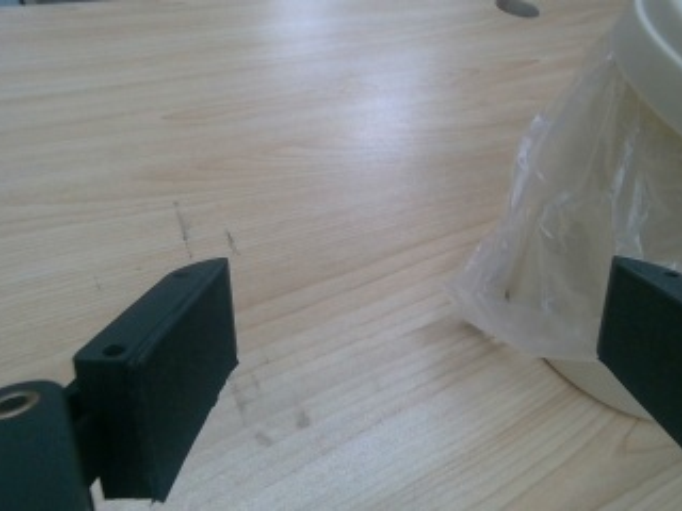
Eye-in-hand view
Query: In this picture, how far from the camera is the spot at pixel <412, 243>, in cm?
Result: 25.6 centimetres
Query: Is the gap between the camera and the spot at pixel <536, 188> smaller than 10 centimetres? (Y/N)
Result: N
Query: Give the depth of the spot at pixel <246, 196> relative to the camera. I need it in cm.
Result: 26.8 centimetres
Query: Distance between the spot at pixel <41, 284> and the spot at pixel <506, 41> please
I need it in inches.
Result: 16.7 inches
